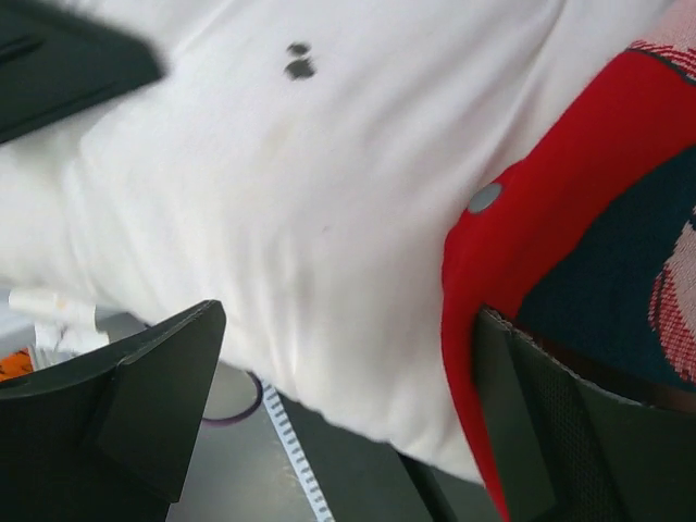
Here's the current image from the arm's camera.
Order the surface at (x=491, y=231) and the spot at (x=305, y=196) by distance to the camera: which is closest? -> the surface at (x=491, y=231)
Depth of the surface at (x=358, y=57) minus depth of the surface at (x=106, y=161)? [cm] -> -2.5 cm
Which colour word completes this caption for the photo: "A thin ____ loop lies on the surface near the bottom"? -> Purple
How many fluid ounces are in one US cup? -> 8 fluid ounces
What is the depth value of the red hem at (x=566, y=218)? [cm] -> 13.0 cm
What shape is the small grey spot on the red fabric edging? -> The spot is roughly oval.
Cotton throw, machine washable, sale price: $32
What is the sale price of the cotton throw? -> $32
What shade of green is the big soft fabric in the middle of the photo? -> It's white, not green
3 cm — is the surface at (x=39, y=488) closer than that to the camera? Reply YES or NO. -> NO
